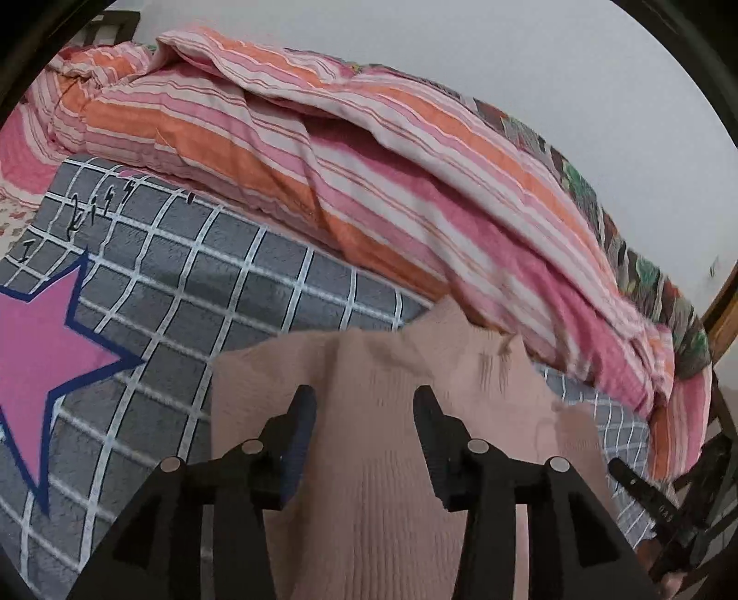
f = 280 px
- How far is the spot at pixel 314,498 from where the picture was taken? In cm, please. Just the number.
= 12.6
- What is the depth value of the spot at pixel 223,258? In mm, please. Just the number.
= 185
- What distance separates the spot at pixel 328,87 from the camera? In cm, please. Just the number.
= 18.5
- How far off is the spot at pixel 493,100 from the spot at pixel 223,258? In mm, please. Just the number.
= 459
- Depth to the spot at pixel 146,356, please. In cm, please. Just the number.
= 13.7
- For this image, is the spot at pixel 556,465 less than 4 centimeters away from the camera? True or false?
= False.
